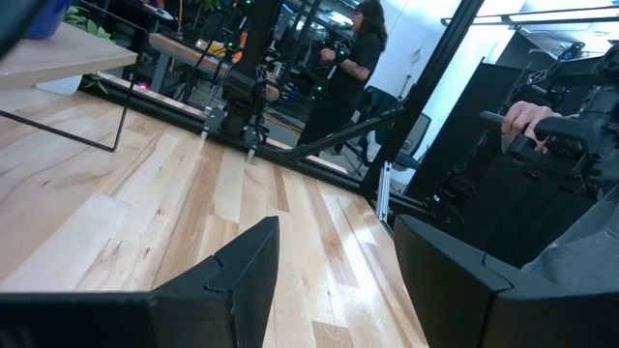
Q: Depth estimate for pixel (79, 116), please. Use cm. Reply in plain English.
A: From the viewpoint of this photo, pixel (79, 116) is 52.5 cm away.
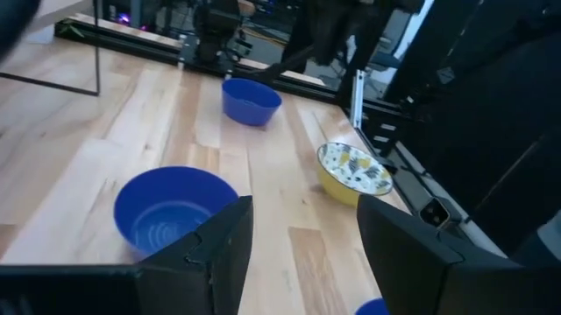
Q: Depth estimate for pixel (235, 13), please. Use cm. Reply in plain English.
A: From the viewpoint of this photo, pixel (235, 13) is 59.9 cm away.
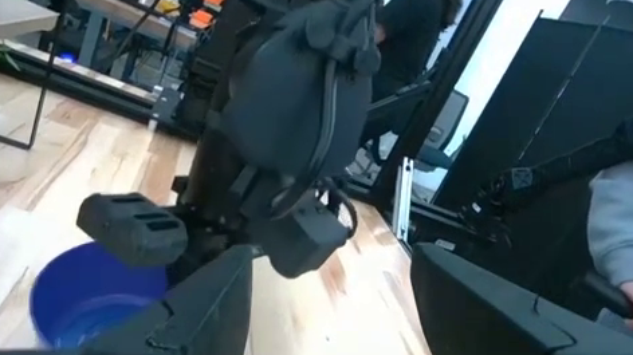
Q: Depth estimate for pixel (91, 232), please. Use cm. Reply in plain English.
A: From the viewpoint of this photo, pixel (91, 232) is 21.9 cm away.
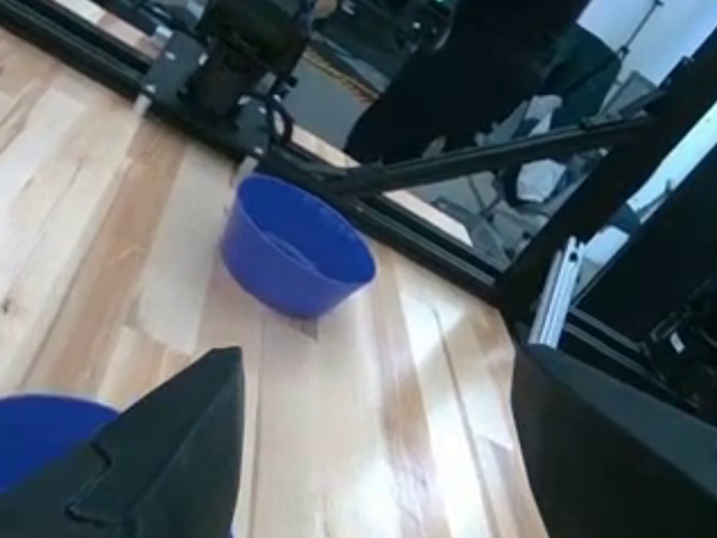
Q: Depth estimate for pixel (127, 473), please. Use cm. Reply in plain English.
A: From the viewpoint of this photo, pixel (127, 473) is 6.6 cm away.
